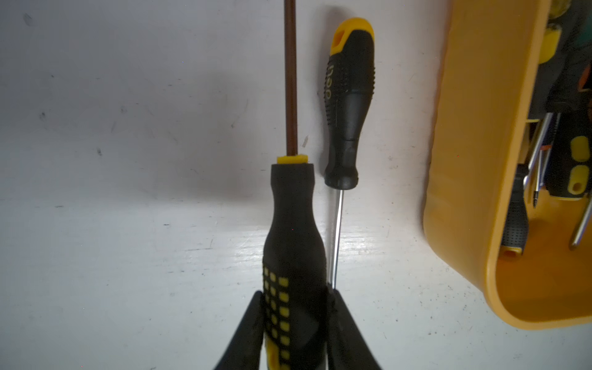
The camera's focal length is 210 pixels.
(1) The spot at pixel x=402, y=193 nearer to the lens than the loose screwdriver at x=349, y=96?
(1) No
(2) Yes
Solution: 1
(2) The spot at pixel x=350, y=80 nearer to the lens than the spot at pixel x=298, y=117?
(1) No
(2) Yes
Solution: 2
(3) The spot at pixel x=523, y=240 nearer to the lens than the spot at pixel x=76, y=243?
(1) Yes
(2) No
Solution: 2
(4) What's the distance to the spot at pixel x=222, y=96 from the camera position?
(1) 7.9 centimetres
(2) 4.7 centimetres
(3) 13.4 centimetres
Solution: 3
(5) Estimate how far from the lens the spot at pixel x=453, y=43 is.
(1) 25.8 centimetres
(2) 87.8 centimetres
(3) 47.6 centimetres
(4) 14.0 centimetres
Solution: 4
